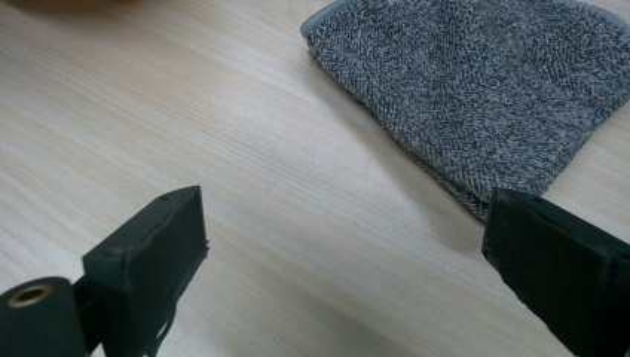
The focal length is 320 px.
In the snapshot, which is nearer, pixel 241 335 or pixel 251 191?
pixel 241 335

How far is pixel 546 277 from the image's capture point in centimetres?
7.2

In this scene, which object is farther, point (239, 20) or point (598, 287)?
point (239, 20)

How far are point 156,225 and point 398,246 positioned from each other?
110 millimetres

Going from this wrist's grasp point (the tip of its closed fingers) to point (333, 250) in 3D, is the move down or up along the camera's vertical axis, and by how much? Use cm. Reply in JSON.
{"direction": "down", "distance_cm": 2.6}

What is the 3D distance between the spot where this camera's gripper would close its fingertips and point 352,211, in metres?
0.045

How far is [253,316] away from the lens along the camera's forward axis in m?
0.136

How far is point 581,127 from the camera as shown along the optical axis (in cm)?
15.5

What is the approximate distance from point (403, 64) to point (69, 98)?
184mm

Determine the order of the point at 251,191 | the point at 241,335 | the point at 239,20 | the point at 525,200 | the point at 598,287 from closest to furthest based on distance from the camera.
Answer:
the point at 598,287, the point at 525,200, the point at 241,335, the point at 251,191, the point at 239,20

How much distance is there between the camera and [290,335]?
5.24 inches

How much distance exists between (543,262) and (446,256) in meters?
0.077

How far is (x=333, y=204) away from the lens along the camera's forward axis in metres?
0.156

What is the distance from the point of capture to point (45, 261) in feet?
0.467

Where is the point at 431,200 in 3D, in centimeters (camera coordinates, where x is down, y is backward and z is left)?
(1.1, -15.9, -5.8)

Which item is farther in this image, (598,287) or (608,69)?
(608,69)

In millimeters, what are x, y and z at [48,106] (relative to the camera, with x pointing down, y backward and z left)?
(-39, -174, 145)

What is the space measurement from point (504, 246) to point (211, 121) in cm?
14.6

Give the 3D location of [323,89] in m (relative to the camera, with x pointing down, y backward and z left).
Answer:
(-0.050, -0.184, -0.005)

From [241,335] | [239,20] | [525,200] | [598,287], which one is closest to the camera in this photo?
[598,287]

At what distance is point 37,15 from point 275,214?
201 millimetres

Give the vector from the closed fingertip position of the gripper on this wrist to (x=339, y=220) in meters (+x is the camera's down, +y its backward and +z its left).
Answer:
(0.014, -0.041, -0.003)

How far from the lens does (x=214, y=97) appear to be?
18.0 cm

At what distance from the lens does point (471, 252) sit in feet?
0.489

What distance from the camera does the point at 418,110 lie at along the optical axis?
158mm

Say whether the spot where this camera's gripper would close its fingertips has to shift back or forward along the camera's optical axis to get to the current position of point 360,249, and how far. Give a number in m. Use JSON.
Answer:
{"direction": "forward", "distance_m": 0.036}

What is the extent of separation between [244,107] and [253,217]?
2.49 inches
